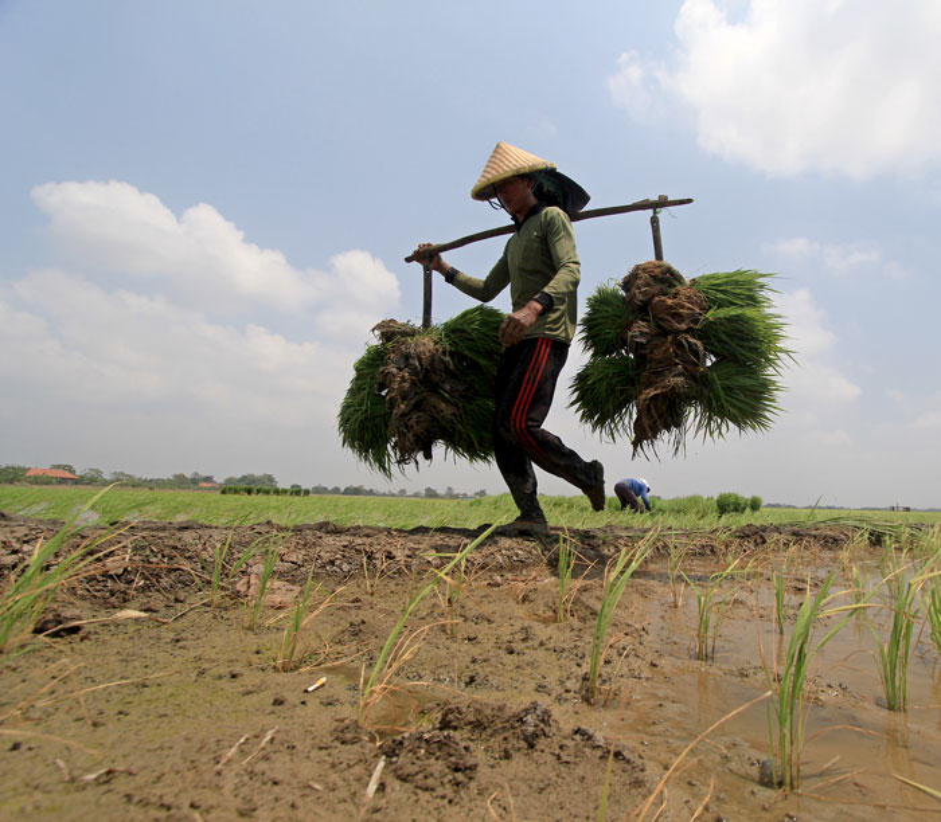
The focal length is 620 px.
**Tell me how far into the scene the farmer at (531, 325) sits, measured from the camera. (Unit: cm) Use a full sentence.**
The distance between the lens and the farmer at (531, 325) is 236 cm.

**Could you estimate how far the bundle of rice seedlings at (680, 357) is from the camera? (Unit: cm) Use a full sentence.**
Relative to the camera, the bundle of rice seedlings at (680, 357) sits at a depth of 252 cm.

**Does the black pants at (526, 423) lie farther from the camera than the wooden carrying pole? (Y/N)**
N

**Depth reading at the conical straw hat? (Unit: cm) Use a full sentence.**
From the viewpoint of this photo, the conical straw hat is 259 cm away.

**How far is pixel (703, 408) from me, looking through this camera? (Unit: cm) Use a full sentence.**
Seen from the camera, pixel (703, 408) lies at a depth of 261 cm.

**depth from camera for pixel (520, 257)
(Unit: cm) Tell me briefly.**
Measured from the camera, pixel (520, 257) is 261 cm away.

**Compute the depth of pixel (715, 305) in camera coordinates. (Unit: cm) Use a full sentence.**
The distance between the camera and pixel (715, 305) comes out to 265 cm.

